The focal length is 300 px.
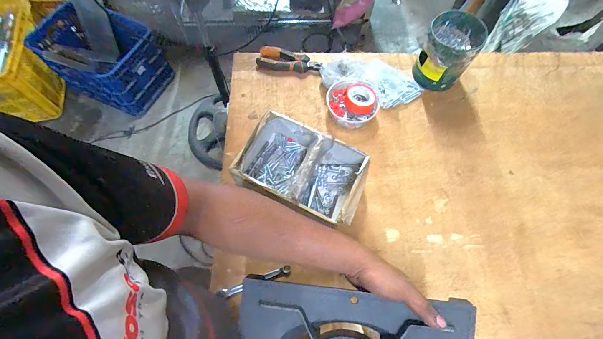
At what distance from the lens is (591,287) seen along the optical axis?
0.522 metres

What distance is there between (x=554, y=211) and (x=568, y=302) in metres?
0.164

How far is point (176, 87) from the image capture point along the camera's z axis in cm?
163.4

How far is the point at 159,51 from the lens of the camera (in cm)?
150.8

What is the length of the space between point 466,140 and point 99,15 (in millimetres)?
1669

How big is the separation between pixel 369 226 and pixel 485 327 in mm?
246

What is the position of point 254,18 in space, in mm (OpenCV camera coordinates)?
(-251, -805, 1588)

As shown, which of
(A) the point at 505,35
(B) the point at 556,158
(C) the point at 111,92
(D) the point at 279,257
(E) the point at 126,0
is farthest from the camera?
(E) the point at 126,0

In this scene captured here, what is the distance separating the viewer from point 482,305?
1.675 feet

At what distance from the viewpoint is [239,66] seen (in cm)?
70.2

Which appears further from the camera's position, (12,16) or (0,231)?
(12,16)

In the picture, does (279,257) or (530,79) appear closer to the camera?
(279,257)

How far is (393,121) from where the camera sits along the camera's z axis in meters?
0.657

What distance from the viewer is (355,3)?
1.459 m

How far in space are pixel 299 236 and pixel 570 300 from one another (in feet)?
1.647

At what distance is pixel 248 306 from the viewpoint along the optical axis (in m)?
0.397

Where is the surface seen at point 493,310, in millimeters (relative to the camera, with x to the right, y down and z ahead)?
(327, 241, 507)

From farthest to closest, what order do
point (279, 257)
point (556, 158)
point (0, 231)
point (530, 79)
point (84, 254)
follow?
1. point (530, 79)
2. point (556, 158)
3. point (279, 257)
4. point (84, 254)
5. point (0, 231)

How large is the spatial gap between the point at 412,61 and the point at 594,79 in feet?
1.404

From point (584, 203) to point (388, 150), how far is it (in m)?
0.387

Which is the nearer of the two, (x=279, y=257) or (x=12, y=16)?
(x=279, y=257)

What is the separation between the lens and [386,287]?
0.371 m

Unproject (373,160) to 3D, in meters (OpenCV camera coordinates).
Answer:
(0.148, -0.019, 0.616)
